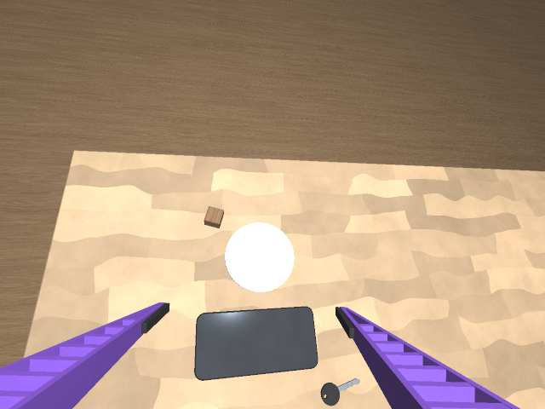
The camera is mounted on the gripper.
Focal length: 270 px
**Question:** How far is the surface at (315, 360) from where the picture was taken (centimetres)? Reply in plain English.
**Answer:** The surface at (315, 360) sits 32.1 cm from the camera.

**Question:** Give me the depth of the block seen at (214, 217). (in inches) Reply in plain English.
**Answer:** The distance from the camera to the block seen at (214, 217) is 13.8 in.

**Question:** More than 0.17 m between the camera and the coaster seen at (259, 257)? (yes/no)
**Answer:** yes

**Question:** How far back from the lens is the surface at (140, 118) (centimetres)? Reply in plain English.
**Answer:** The estimated depth of the surface at (140, 118) from the camera is 147.8 cm.

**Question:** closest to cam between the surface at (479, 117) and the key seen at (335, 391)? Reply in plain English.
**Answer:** The nearer to the camera, of the surface at (479, 117) and the key seen at (335, 391), is the key seen at (335, 391).

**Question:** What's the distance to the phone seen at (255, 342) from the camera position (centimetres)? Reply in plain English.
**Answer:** Relative to the camera, the phone seen at (255, 342) sits at a depth of 31.7 cm.

